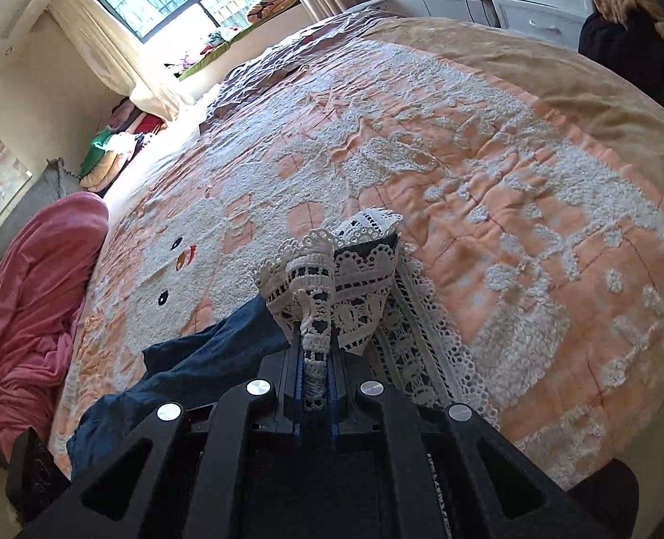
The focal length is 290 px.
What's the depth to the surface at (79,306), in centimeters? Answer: 66.2cm
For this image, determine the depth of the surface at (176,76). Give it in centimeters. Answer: 206.2cm
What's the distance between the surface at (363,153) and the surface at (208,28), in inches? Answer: 133.8in
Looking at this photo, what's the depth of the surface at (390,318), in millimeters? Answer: 182mm
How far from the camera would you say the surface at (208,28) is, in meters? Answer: 2.111m
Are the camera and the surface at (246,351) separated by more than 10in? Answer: no
